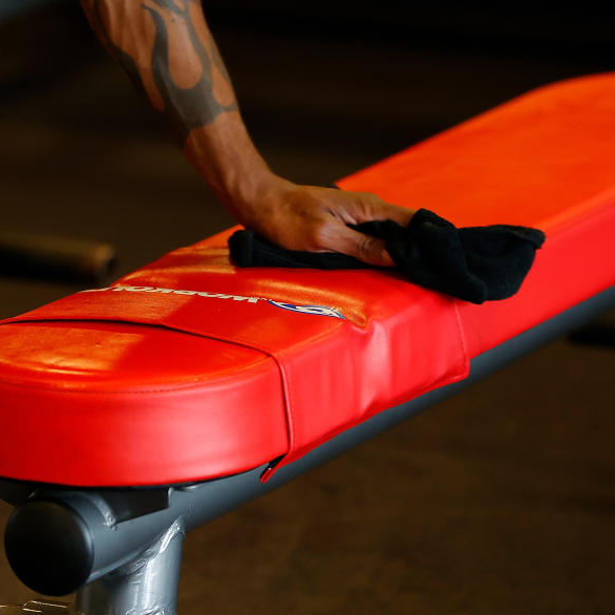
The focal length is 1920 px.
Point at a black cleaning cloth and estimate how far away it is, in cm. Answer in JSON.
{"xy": [421, 256], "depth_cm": 144.1}
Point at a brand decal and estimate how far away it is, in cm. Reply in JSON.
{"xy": [221, 296], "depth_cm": 143.9}
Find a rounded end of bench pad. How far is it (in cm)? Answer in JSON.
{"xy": [111, 404], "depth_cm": 127.4}
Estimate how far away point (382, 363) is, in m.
1.40
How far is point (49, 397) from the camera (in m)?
1.29
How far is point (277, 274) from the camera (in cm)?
149.1
